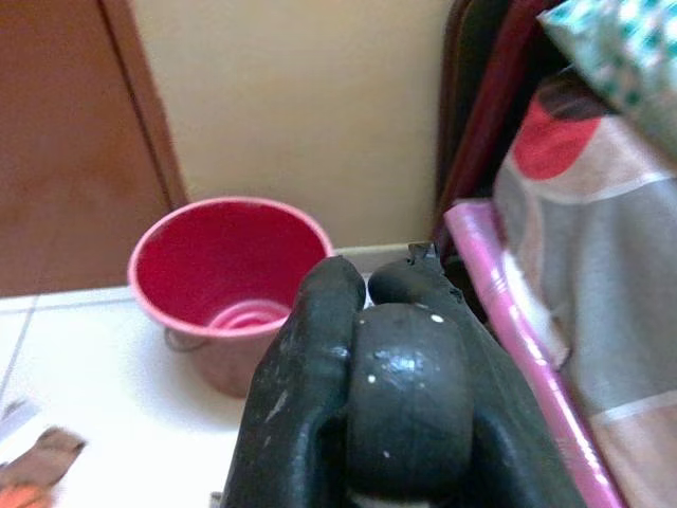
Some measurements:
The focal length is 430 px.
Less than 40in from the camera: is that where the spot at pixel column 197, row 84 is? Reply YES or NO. YES
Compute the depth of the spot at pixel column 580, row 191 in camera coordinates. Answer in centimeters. 45.1cm or so.
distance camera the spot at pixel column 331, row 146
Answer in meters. Around 0.731m.
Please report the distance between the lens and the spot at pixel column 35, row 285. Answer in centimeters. Roughly 87.3cm.
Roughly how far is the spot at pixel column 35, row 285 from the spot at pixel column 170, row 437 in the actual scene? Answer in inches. 17.4in
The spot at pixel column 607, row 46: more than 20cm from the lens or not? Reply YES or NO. YES
